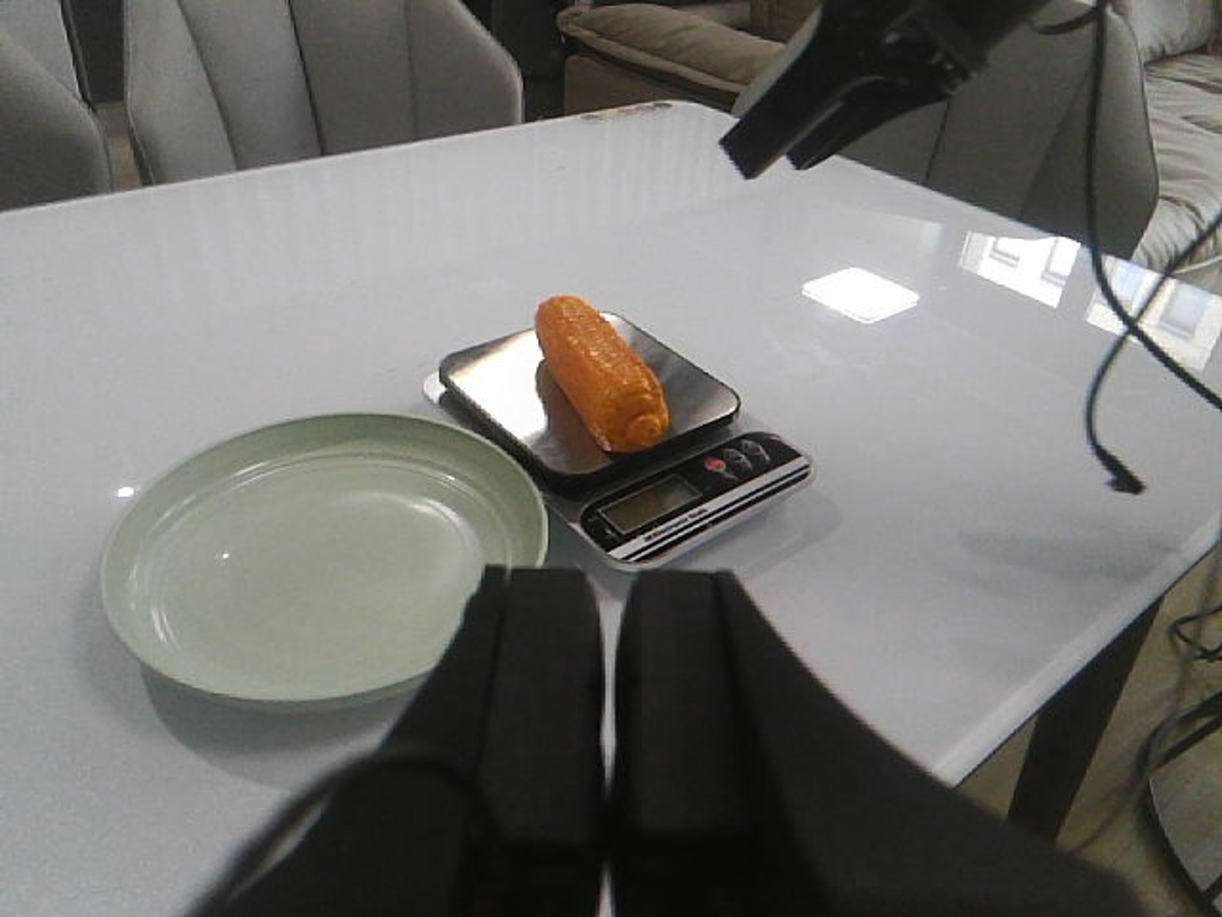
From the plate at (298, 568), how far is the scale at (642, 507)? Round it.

Around 17 cm.

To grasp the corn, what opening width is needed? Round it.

Around 4 cm.

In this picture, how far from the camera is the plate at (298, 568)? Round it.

Around 45 cm.

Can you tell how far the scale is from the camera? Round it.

Around 48 cm.

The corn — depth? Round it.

Around 47 cm.

